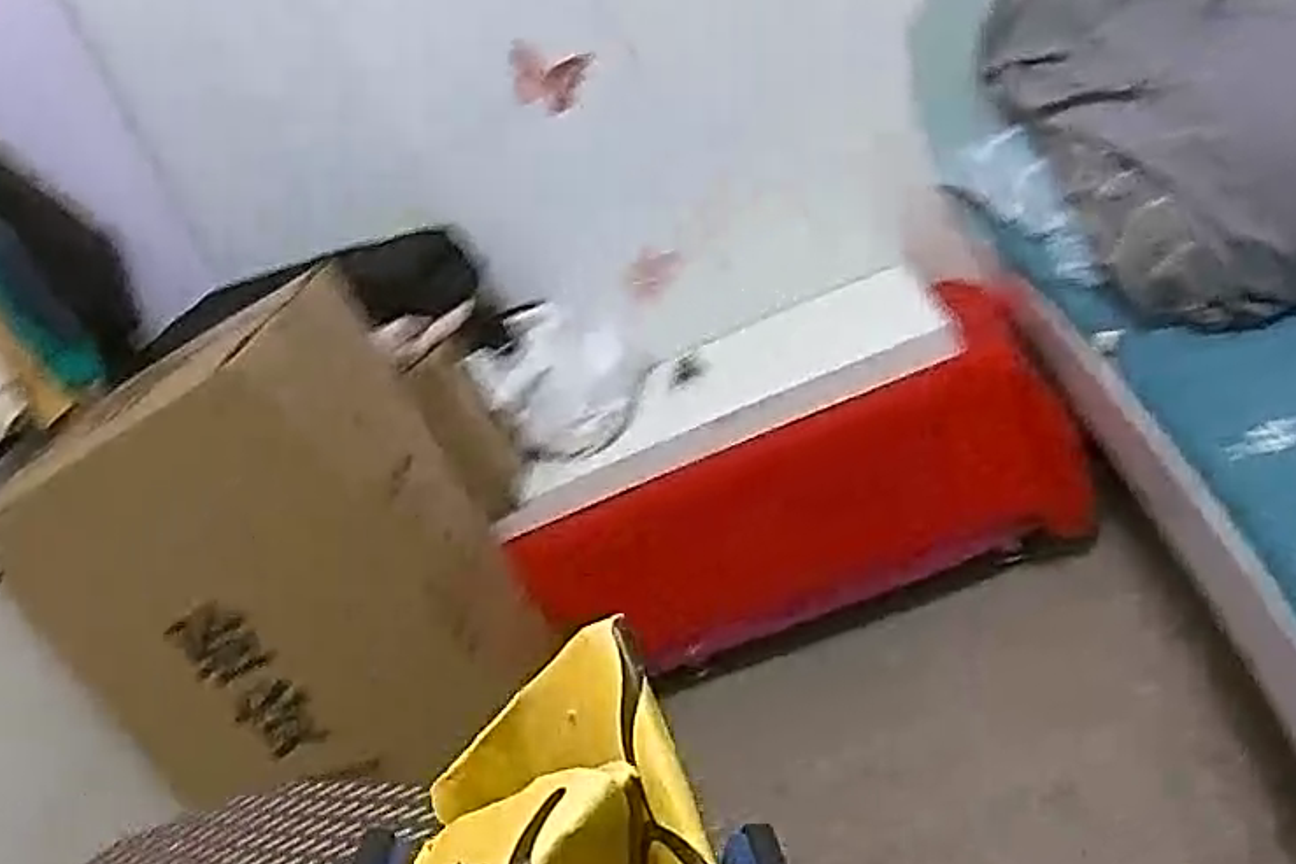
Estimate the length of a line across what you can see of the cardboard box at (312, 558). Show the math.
True size ≈ 53.0 cm
Edges: (98, 695), (453, 469)
Size in the image = √((453 - 98)² + (695 - 469)²) = 421 px
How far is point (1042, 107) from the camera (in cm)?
115.1
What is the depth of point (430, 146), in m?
1.562
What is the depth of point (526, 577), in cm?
152.8
